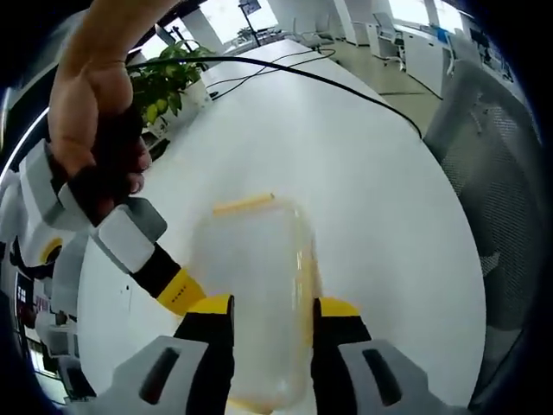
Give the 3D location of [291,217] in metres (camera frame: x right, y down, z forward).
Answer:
(0.021, 0.004, 0.226)

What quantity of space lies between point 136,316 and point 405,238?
0.443m

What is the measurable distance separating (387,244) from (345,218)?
2.30 inches

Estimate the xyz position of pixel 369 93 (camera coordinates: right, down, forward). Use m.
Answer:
(0.214, -0.270, 0.305)

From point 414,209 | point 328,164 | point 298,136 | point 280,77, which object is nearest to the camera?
point 414,209

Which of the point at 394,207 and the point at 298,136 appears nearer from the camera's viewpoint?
the point at 394,207

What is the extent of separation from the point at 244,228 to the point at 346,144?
0.645ft

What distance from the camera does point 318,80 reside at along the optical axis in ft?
1.311

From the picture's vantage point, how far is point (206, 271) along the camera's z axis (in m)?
0.228

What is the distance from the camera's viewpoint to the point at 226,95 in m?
0.558

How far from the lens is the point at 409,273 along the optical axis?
0.145 metres

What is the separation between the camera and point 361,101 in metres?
0.297

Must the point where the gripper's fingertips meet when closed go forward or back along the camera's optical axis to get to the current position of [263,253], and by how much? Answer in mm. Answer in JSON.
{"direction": "forward", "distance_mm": 90}

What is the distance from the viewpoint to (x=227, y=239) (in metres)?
0.243

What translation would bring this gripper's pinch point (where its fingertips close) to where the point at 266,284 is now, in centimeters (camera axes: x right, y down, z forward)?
(-0.6, 2.8, 7.1)

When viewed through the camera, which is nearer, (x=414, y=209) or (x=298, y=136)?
(x=414, y=209)

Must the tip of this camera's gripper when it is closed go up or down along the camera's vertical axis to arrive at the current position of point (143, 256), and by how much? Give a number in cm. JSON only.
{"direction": "up", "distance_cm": 2.9}

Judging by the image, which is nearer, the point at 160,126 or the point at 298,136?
the point at 298,136

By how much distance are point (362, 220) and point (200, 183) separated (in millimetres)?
283

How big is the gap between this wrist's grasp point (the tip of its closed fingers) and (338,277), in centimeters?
8.5

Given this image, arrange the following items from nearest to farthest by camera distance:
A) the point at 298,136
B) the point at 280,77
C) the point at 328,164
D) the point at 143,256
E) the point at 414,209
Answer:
the point at 143,256 < the point at 414,209 < the point at 328,164 < the point at 298,136 < the point at 280,77

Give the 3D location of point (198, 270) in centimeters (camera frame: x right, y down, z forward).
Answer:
(-10.7, 8.0, 23.4)

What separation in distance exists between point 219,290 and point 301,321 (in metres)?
0.109

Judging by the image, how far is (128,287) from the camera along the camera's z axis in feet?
0.897

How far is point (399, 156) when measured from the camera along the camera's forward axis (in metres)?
0.211

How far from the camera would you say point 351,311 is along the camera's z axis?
0.277 ft

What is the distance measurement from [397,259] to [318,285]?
0.294ft
